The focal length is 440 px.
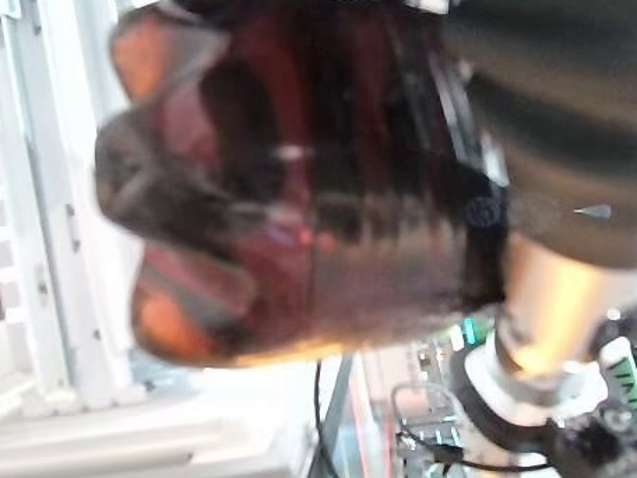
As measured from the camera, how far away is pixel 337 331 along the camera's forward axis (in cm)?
9.7

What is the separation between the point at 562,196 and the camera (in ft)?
0.223

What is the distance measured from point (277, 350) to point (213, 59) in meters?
0.060

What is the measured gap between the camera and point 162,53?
87 millimetres

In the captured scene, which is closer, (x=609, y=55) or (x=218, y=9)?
(x=609, y=55)

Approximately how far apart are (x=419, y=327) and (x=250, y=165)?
55mm

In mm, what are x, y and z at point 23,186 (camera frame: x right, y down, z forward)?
(-199, -36, 318)

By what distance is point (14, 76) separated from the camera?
0.319m

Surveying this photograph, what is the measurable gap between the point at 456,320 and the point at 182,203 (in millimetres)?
69

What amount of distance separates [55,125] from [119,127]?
0.267 meters

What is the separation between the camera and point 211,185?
3.41 inches

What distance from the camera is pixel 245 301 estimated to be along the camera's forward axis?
93mm

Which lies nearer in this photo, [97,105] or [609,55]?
[609,55]

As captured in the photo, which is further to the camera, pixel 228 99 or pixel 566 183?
pixel 228 99

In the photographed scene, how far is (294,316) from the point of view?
0.093m

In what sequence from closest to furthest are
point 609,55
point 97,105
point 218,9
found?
point 609,55 < point 218,9 < point 97,105

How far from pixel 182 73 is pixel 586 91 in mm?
70

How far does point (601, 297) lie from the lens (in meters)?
0.096

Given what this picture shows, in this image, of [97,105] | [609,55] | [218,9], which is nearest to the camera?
[609,55]

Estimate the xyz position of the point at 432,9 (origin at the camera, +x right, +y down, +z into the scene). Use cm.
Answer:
(2.2, -4.5, 8.4)

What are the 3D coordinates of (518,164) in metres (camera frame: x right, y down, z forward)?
(0.033, -0.012, 0.070)

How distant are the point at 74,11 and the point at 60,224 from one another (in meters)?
0.146

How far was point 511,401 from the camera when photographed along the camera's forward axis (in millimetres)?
230
